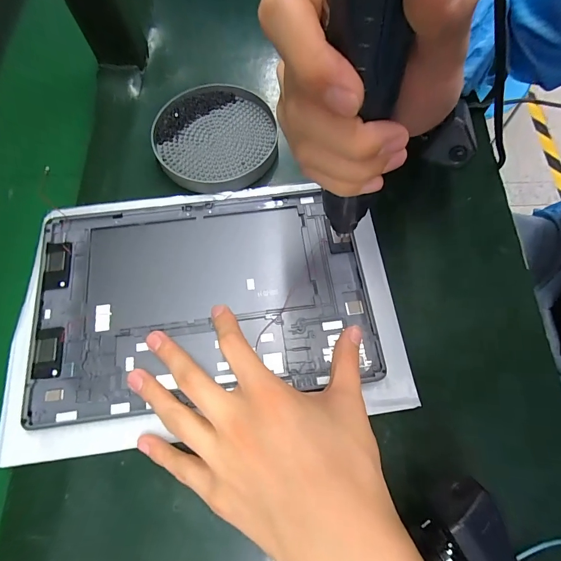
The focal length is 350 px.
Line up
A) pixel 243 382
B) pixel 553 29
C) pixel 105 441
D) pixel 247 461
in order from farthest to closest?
pixel 553 29 → pixel 105 441 → pixel 243 382 → pixel 247 461

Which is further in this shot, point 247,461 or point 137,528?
point 137,528

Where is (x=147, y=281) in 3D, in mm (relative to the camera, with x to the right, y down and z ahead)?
(-109, 1, 284)

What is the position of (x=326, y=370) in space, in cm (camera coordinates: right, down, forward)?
(3.3, 6.5, 25.3)

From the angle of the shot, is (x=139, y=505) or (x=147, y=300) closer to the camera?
(x=139, y=505)

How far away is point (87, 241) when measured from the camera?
29.1 centimetres

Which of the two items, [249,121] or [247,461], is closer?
[247,461]

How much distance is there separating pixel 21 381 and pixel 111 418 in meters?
0.07

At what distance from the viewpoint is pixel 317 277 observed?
282 millimetres

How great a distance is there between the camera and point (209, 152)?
32.3cm

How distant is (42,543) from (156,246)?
21.4cm

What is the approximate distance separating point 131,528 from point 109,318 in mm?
143

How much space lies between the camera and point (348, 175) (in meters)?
0.17

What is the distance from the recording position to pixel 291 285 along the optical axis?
27.8cm

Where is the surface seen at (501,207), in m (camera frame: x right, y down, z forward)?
(0.198, -0.066, 0.312)

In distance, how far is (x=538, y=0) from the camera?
0.854 feet

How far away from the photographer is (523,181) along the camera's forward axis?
48.67 inches

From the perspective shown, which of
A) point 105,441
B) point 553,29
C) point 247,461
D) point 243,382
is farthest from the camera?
point 553,29

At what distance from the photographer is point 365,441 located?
0.660ft

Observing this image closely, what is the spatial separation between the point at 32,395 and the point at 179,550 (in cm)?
14.4

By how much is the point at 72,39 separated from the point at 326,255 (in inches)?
12.73

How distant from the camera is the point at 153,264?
0.952 feet

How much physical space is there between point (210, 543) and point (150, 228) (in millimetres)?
235
